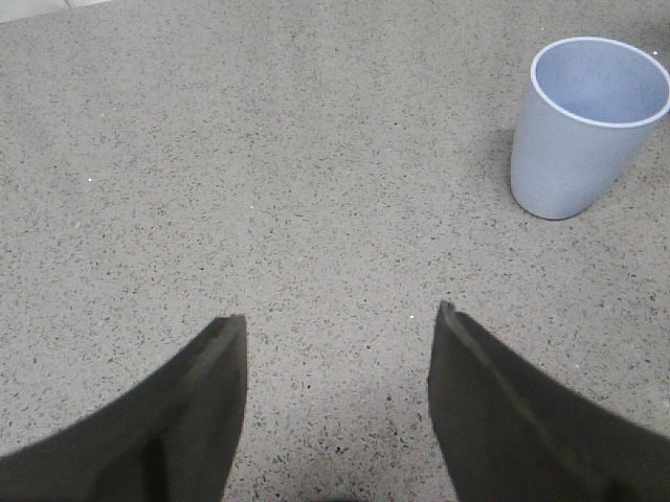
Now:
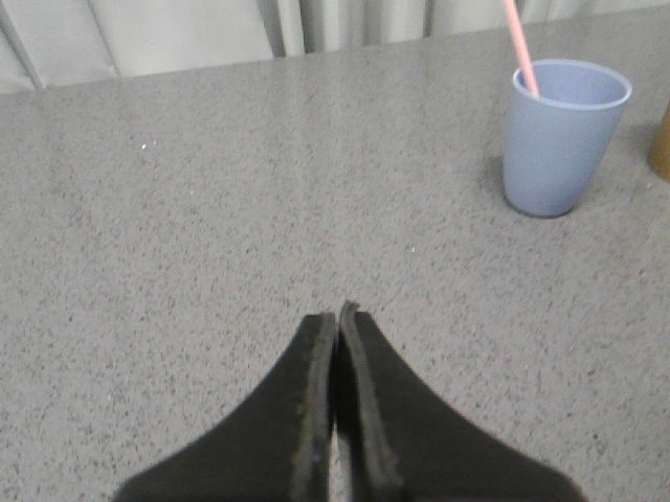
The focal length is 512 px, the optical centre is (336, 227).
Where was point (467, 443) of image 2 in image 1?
on the gripper
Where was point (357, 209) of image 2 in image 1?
[344, 207]
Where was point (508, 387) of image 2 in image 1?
hidden
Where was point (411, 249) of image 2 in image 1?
[402, 264]
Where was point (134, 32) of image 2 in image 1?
out of view
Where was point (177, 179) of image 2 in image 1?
[142, 164]
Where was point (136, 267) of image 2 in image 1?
[102, 289]
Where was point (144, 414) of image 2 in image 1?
hidden
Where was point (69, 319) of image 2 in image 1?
[35, 359]
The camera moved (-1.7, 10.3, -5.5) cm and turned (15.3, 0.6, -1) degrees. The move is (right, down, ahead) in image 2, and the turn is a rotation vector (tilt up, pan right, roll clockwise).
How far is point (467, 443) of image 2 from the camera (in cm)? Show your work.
Same point in image 1: it moves with the camera, so can't triangulate
Estimated depth ≈ 6.7 cm
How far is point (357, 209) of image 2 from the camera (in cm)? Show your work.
Same point in image 1: (344, 207)
Lens distortion: small
Without the rotation = (344, 207) rotated by (-15.3, -0.6, 1) degrees = (338, 346)
Shift in y = 346 - 209 = 137 px
Pixels from centre = 346 - 227 = 119 px
Depth = (focal length × move down - pixels from centre × move ahead) / shift = (512 × 10.3 - 119 × (-5.5)) / 137 = (5273.6 - (-654.5)) / 137 = 5928.1 / 137 = 43.3 cm
